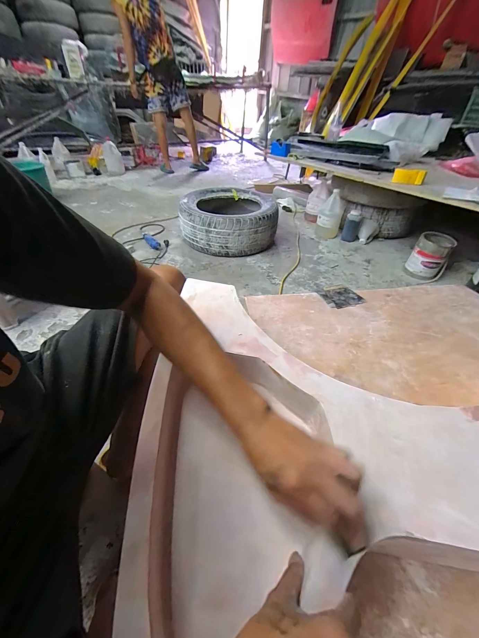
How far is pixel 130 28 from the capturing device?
1.788 m

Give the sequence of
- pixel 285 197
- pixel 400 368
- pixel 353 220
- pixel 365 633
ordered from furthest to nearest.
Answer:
pixel 285 197
pixel 353 220
pixel 400 368
pixel 365 633

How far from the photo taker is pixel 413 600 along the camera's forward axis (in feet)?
1.049

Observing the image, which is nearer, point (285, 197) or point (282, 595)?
point (282, 595)

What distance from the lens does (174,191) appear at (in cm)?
234.7

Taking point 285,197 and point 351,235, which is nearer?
point 351,235

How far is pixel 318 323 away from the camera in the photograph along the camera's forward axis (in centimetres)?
69.6

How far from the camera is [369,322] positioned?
71.2 centimetres

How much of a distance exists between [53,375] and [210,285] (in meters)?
0.325

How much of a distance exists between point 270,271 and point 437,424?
3.665ft

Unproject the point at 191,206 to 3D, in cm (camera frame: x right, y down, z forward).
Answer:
(-26.4, -62.1, 141.4)

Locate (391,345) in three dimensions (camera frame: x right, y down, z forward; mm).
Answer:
(387, 67, 649)

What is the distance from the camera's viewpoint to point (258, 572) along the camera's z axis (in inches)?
11.47

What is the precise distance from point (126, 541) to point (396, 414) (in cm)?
36.0

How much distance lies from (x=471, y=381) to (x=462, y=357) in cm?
7.2

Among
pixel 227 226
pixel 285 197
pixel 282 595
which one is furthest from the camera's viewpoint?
pixel 285 197

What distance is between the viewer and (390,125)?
2036 mm

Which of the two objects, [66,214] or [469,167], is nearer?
[66,214]

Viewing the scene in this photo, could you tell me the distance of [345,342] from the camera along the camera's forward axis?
0.649 m

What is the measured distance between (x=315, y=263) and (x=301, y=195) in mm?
927

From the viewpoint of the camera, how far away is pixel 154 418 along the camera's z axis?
0.336 meters

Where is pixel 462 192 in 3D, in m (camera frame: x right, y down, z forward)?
(1.026, -0.581, 1.174)

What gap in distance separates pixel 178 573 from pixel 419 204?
6.854 feet
